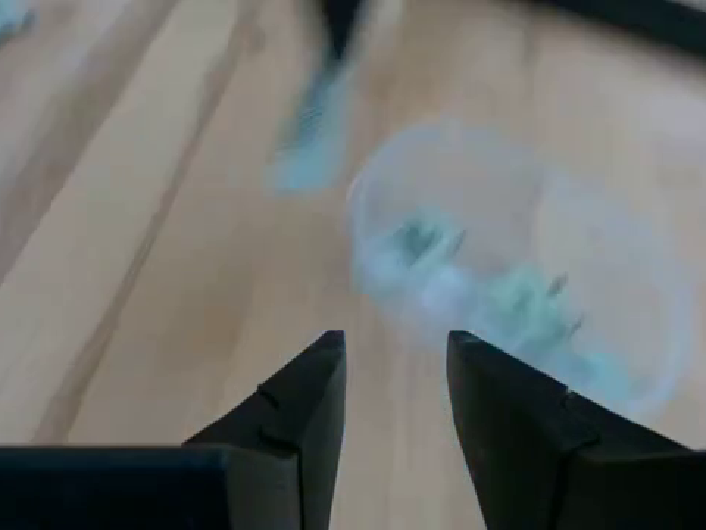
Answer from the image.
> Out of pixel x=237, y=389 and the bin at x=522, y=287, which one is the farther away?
the bin at x=522, y=287
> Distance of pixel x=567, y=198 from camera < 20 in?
yes
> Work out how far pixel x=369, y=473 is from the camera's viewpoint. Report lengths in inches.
7.2 in
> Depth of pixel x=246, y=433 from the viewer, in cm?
6.1 cm
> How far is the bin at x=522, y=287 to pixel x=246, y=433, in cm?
21.0 cm
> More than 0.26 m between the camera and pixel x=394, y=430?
no
